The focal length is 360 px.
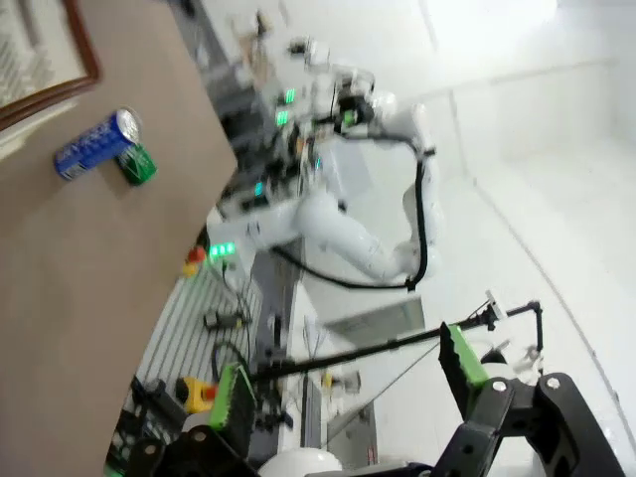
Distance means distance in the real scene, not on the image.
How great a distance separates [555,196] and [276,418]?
166.10 inches

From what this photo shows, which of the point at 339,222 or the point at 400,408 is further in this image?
the point at 400,408

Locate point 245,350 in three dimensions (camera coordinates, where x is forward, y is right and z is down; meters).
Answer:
(1.074, -0.225, 0.326)

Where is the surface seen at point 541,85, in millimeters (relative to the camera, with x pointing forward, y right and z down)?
(3822, 2976, -2132)

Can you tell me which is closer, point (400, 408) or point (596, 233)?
point (400, 408)

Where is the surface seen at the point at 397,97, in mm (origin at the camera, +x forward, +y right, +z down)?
(4154, 994, -1840)

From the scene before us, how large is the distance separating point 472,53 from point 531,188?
1840mm

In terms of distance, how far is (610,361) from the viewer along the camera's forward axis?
2.093 m

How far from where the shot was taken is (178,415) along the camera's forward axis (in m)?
0.635

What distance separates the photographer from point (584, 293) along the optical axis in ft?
8.615

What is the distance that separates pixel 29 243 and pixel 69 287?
3.09 inches

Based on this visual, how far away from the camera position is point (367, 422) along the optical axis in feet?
3.822

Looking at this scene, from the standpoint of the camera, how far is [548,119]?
410.3 cm

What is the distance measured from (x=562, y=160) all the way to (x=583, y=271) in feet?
6.967

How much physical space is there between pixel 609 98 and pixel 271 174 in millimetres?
5050

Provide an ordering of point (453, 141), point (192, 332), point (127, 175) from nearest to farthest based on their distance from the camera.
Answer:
point (127, 175)
point (192, 332)
point (453, 141)

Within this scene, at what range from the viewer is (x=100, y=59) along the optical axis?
51.2 centimetres

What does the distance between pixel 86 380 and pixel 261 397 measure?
0.630m

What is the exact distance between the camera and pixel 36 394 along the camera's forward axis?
28.0 cm

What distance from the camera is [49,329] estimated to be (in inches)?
12.90

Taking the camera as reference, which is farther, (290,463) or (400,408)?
(400,408)

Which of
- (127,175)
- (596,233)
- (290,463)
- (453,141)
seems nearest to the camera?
(290,463)

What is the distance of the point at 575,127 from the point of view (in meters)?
4.105
